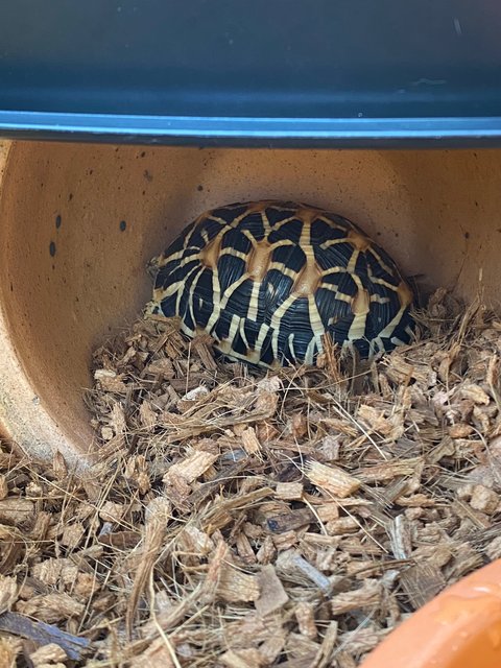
So which is further, the tortoise shell or point (128, 122)?
Answer:
the tortoise shell
Which of point (377, 450) or point (164, 275) is the shorter distance from the camera?
Answer:
point (377, 450)
Point (367, 306) — depth? Roughly is fine.
Answer:
19 in
How far is point (367, 306) from point (128, 122)? Roughly is fine.
Answer:
7 in
Roughly how far is point (377, 450) from the tortoise shell at (282, 285) in the actual scene? Roughly is fine.
Answer:
4 in
